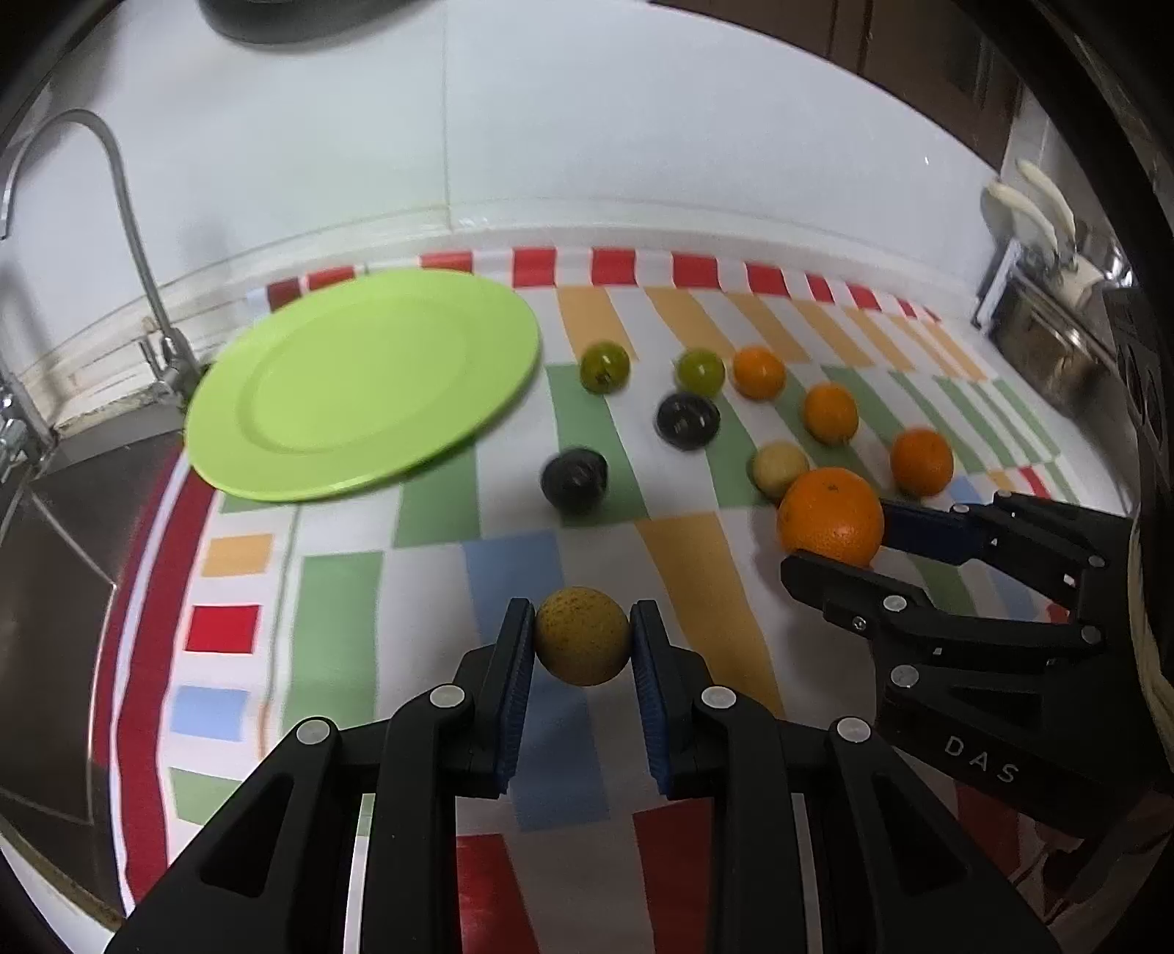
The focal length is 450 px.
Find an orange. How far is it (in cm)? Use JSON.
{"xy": [829, 514], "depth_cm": 13.7}
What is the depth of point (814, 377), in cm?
27.0
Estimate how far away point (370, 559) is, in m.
0.163
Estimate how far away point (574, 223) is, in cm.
31.1
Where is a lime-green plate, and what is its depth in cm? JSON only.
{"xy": [368, 376], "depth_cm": 22.9}
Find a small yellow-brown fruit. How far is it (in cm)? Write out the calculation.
Position in the image: (580, 634)
Opposite edges: (535, 636), (629, 636)
Size in the image = 629 - 535 = 94 px
Actual size ≈ 2.4 cm
Depth = focal length · actual size / size in the image = 450 · 2.4 / 94 = 11.5 cm
